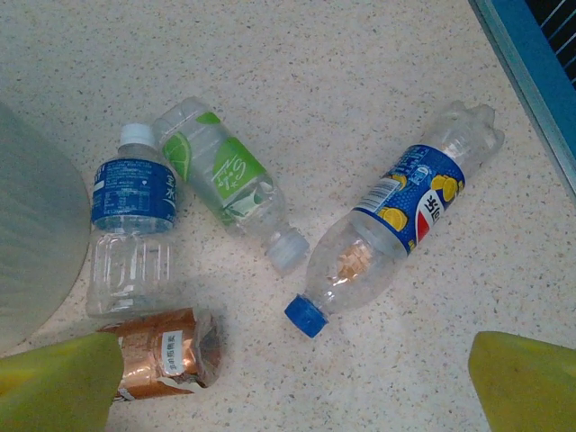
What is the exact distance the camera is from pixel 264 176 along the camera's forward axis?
27.3cm

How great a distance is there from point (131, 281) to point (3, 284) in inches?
3.07

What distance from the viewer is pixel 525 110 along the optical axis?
1.138ft

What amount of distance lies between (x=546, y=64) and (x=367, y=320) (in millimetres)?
341

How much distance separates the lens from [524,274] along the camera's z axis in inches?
11.89

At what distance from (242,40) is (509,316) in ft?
1.213

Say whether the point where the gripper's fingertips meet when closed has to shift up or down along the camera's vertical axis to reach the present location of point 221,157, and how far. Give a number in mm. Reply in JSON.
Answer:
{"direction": "up", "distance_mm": 83}

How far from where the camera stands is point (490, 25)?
382 millimetres

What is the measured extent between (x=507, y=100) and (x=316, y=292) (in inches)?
10.98

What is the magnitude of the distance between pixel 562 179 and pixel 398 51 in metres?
0.202

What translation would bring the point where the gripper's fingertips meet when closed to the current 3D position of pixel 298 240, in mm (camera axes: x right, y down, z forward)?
(6, -18, 181)

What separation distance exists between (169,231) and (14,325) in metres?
0.133

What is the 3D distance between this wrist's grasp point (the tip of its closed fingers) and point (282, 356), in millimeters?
210

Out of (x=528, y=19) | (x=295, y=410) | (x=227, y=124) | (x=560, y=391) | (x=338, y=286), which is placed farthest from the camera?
(x=528, y=19)

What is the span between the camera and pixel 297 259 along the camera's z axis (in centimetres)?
27.7

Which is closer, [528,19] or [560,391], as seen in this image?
[560,391]

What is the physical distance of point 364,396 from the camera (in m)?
0.279

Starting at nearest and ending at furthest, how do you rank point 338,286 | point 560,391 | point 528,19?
point 560,391 < point 338,286 < point 528,19

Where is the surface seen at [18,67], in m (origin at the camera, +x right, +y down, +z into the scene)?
(-0.290, -0.163, 0.373)

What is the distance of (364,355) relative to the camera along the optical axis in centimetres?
28.7

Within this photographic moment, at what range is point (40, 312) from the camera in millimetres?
283

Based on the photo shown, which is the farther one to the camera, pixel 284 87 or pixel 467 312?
pixel 284 87

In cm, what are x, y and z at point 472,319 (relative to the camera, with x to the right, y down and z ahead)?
(15.3, 8.4, 29.3)

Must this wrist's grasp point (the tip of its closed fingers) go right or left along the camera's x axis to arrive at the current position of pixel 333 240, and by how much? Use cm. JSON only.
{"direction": "right", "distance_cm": 3.2}

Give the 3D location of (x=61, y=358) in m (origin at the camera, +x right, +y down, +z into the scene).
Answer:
(-0.049, 0.030, 0.075)

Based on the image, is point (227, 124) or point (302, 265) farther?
point (227, 124)

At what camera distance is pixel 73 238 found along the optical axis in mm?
284
